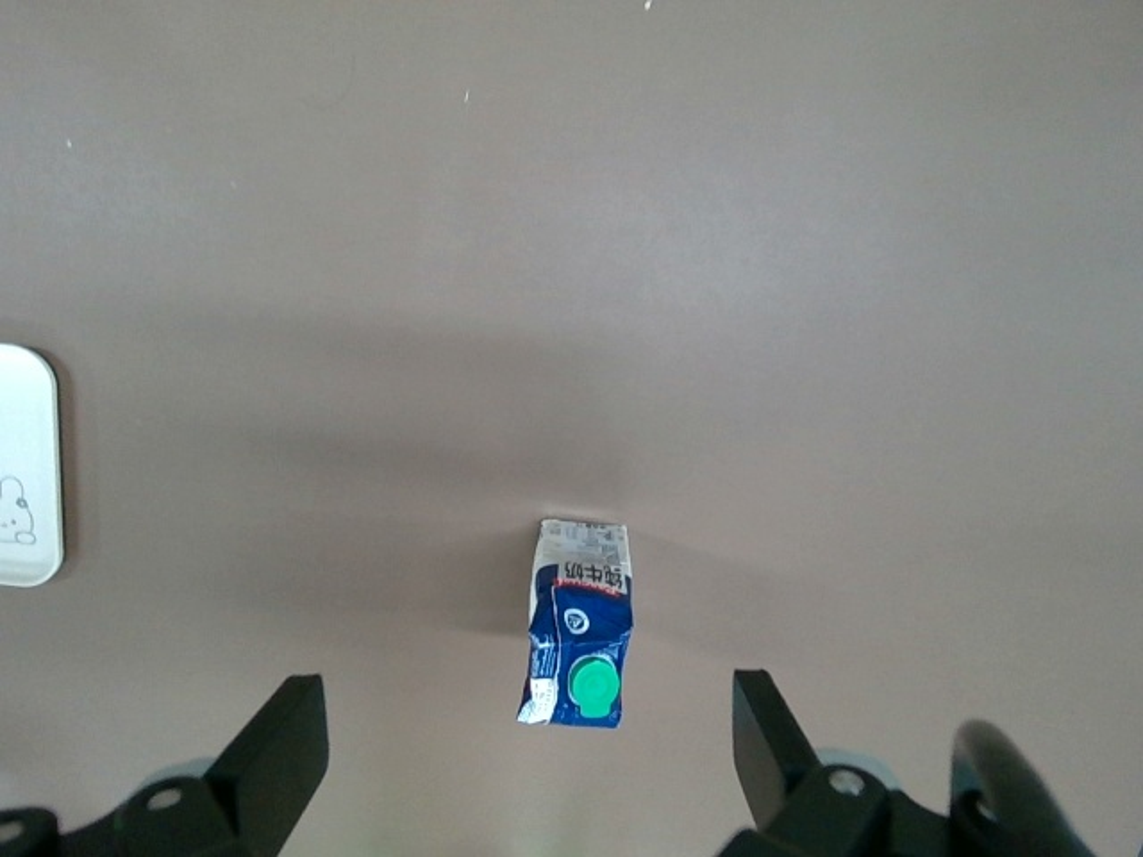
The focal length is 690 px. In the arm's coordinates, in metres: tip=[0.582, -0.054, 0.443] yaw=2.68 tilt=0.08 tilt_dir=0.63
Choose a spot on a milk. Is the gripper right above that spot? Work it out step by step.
Milk: at (531, 715)
Where the gripper would land: (575, 407)
Error right in the image ≈ -0.025 m
Error up in the image ≈ -0.169 m
Image right, in the arm's axes = (cos(yaw), sin(yaw)) = (cos(2.68), sin(2.68)) = (-0.895, 0.445)
Image up, in the arm's axes = (-sin(yaw), cos(yaw)) = (-0.445, -0.895)
Move = error right * image right + error up * image up = -0.025 * (-0.895, 0.445) + (-0.169) * (-0.445, -0.895) = (0.098, 0.140) m
Target = tip + move = (0.582, -0.054) + (0.098, 0.140) = (0.680, 0.086) m
Length of the move = sqrt(0.098^2 + 0.140^2) = 0.171 m
Lined up (within 0.02 m)? 0.171 >= 0.02, so no
